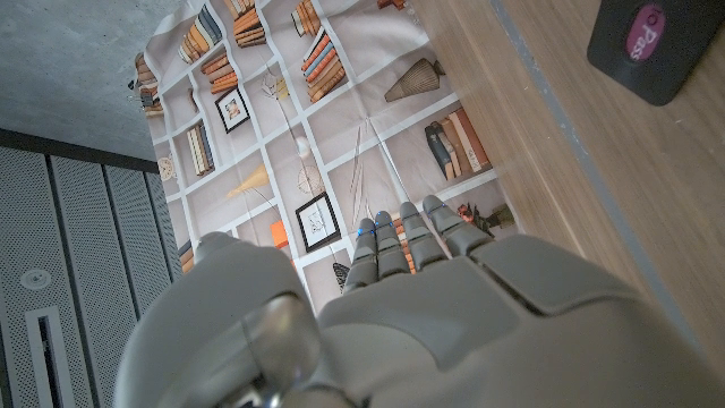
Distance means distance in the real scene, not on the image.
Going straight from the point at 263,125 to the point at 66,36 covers 0.75 m.
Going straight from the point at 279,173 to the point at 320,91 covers 0.22 m.
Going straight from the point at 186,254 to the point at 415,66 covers 0.77 m.
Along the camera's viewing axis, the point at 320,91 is 0.64 m out.
